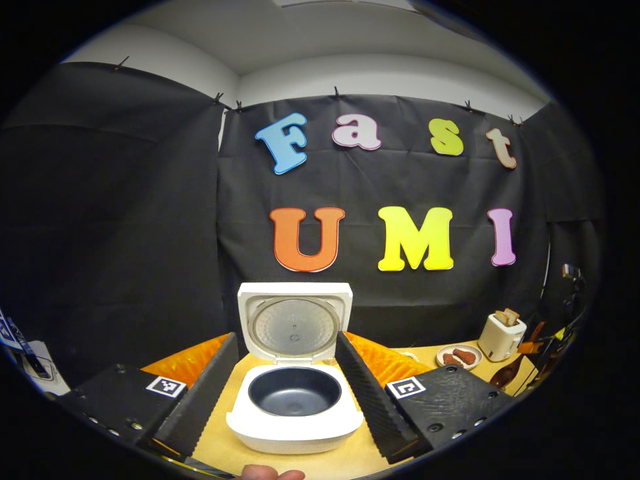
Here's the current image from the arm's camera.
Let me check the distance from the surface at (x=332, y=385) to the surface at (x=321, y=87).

Roughly 1.444m

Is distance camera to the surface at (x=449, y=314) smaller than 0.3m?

Nope

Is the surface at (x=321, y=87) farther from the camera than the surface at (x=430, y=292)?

Yep

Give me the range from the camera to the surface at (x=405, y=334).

Roughly 0.780m

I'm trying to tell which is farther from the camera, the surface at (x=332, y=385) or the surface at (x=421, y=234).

The surface at (x=421, y=234)

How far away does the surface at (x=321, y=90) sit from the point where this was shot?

Roughly 0.900m

